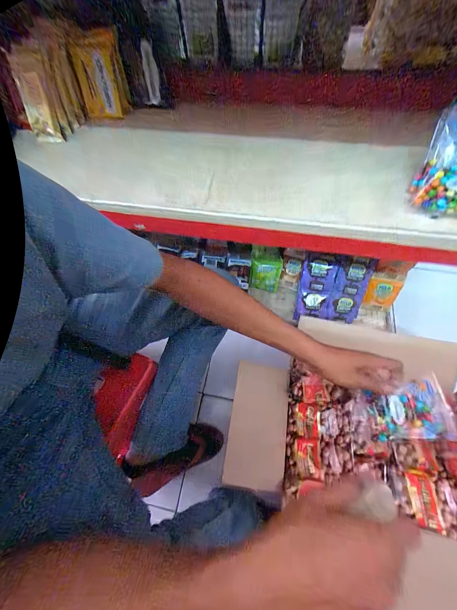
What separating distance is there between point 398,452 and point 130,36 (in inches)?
41.94

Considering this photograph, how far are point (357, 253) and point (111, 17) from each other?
709 millimetres

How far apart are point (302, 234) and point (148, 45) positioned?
55.6 cm

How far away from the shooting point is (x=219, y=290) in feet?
1.238

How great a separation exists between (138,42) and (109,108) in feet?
0.483

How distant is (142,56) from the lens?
55.9 cm

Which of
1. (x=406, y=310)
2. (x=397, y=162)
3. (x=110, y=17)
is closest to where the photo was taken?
(x=397, y=162)

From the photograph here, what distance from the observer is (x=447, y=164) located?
1.170 feet

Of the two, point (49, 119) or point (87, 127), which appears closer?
point (49, 119)

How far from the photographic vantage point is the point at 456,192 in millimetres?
366

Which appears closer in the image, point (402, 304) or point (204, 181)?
point (204, 181)

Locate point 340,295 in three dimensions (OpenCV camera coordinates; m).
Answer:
(0.330, -0.027, 0.728)

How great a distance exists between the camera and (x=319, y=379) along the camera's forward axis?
20.94 inches

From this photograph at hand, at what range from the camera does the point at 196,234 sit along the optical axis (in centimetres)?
49.1

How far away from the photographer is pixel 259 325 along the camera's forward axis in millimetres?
380

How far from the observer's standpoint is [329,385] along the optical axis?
0.517 meters

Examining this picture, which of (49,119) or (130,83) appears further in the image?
(130,83)

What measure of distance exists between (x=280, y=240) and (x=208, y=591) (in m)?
0.436

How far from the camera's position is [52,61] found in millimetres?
509

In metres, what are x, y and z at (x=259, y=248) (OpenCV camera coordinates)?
(0.101, -0.186, 0.803)

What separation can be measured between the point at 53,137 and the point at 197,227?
1.347 feet

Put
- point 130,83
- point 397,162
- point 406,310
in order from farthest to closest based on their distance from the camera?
point 406,310 > point 130,83 > point 397,162

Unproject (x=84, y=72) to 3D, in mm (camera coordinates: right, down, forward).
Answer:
(-313, -505, 536)
